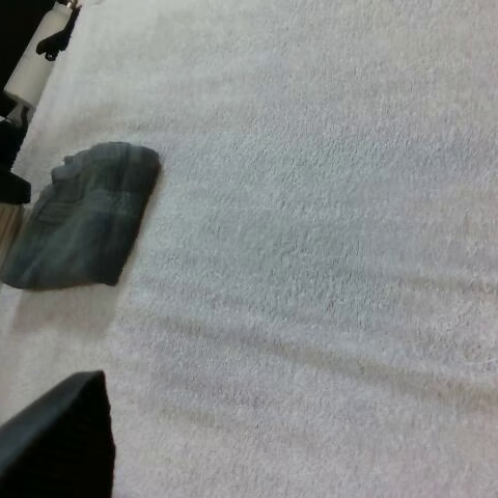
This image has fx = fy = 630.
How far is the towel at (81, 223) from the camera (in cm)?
62.6
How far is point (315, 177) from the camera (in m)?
0.519
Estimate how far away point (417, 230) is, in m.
0.451
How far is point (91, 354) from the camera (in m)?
0.595
